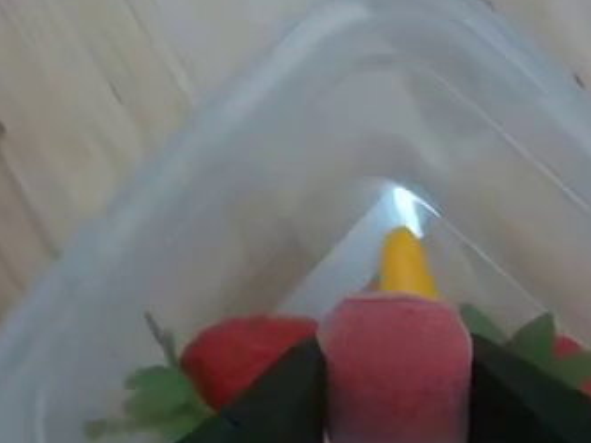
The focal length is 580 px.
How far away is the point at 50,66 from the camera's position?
15.2 cm

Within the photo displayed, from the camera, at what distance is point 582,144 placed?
14.5 cm

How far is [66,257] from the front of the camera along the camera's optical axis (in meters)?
0.149

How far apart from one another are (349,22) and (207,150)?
49 mm

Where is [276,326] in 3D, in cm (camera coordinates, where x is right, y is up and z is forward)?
(-0.4, -2.3, 12.5)

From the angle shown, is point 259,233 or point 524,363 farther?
point 259,233

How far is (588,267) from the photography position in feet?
0.469

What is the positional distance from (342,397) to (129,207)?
82 mm

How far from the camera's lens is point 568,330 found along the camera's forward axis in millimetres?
142

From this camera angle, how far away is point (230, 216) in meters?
0.148

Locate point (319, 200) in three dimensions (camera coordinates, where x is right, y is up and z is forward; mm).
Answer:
(6, 5, 147)

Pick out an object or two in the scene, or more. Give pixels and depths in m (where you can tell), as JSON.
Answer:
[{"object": "strawberries", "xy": [241, 358], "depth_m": 0.119}, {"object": "clear tupperware tub", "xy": [353, 273]}]

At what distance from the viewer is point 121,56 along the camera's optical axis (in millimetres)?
151

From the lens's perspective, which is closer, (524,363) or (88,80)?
(524,363)

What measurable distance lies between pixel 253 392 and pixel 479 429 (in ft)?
0.121

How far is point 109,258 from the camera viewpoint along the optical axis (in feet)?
0.488

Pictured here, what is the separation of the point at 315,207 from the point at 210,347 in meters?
0.045
